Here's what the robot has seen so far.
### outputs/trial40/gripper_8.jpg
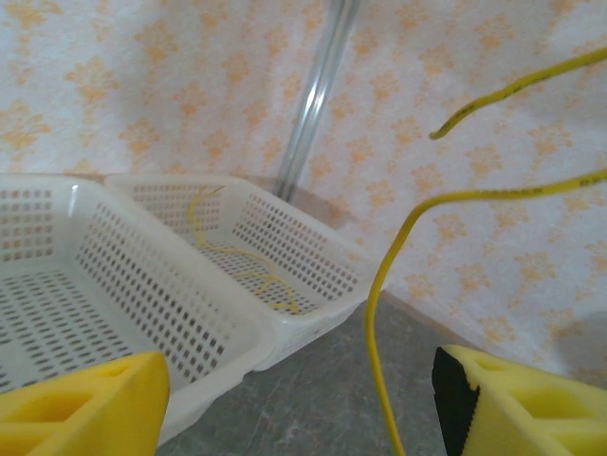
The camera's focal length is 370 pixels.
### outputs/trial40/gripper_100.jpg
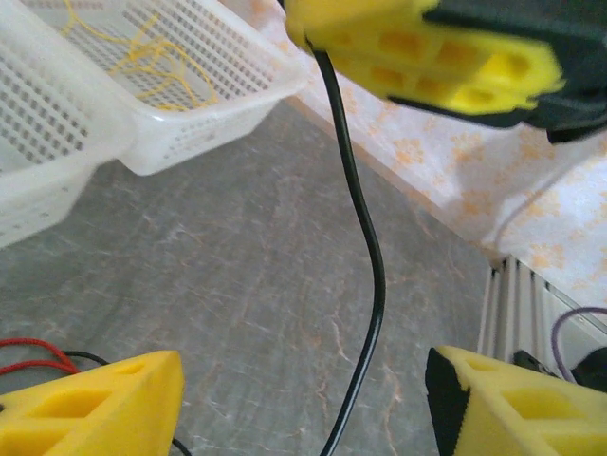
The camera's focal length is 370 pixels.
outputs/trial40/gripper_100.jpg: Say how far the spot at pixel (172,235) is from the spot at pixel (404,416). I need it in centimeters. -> 27 centimeters
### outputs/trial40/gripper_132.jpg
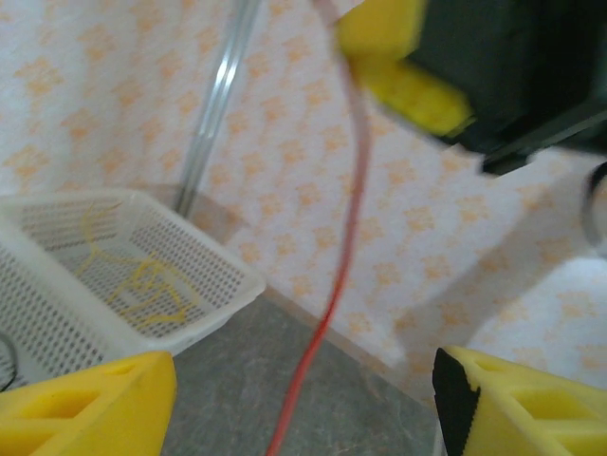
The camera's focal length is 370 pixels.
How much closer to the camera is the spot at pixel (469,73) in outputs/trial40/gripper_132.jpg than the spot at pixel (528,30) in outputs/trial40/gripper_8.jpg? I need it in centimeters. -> 42 centimeters
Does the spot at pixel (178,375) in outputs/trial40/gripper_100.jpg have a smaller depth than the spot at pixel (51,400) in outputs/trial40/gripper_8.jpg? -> nope
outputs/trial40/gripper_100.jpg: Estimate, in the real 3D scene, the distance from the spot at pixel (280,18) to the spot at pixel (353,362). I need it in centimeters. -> 56 centimeters
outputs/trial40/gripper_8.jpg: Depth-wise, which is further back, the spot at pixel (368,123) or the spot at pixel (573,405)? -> the spot at pixel (368,123)
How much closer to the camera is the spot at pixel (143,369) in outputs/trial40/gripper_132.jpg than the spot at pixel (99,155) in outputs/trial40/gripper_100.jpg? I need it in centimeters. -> 15 centimeters
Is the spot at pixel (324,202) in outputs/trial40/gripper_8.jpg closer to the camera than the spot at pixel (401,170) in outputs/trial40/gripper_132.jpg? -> nope
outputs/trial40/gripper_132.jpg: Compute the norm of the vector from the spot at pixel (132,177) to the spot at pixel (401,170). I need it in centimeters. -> 52 centimeters
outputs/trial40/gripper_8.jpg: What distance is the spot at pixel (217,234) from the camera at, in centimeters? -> 66 centimeters
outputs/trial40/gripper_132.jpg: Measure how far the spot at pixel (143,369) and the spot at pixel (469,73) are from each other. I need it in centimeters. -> 14 centimeters
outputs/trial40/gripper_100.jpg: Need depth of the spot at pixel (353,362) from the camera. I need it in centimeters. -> 34 centimeters
